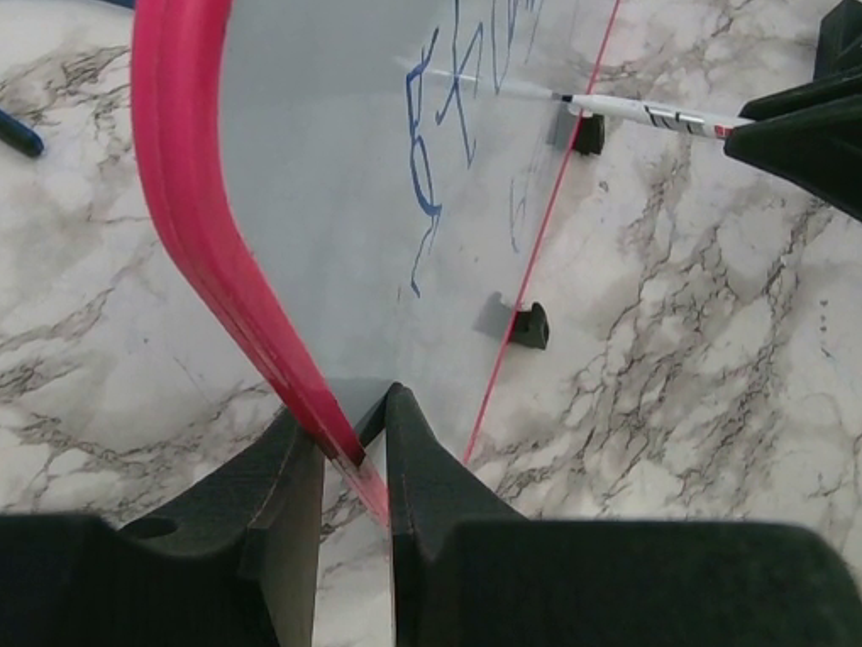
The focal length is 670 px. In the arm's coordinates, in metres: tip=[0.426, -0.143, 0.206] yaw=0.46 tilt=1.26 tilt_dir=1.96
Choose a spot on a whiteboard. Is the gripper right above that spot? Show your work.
Whiteboard: pixel (385, 185)
Spot straight below the gripper: (354, 404)
Offset right in the picture ≈ -0.002 m
Offset up in the picture ≈ 0.030 m
Picture right, in the arm's axes = (cos(yaw), sin(yaw)) = (cos(0.46), sin(0.46)) = (0.896, 0.444)
Picture up, in the arm's axes = (-sin(yaw), cos(yaw)) = (-0.444, 0.896)
Move = offset right × picture right + offset up × picture up = -0.002 × (0.896, 0.444) + 0.030 × (-0.444, 0.896) = (-0.015, 0.026) m
New position = tip + move = (0.426, -0.143) + (-0.015, 0.026) = (0.411, -0.117) m
Distance to move = √((-0.015)² + 0.026²) = 0.030 m
Lined up (within 0.02 m)? 0.030 ≥ 0.02, so no
